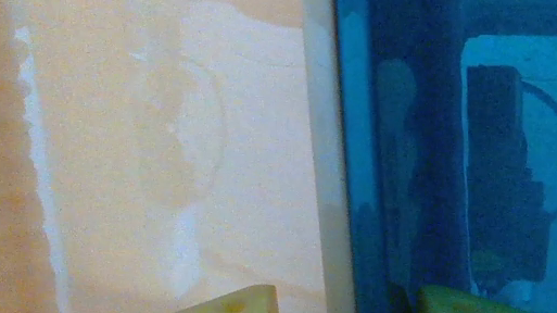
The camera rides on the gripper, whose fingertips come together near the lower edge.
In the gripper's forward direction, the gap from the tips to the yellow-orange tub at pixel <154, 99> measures 7.8cm.
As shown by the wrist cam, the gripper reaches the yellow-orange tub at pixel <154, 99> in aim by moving up.
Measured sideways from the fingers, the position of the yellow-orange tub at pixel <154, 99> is 6.9cm to the left.
